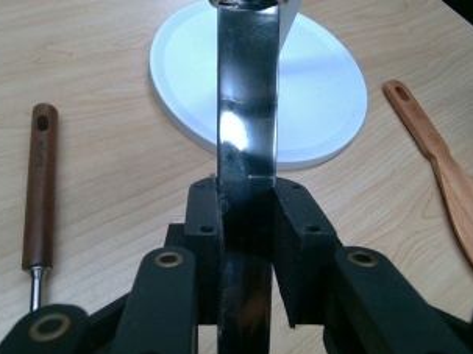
For someone standing in front of the camera and facing it, is the brown wooden handle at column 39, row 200 to their right or left?
a) right
b) left
a
Which way should the camera pan to push the brown wooden handle further from the centre of the view, right or left?
a) left
b) right
b
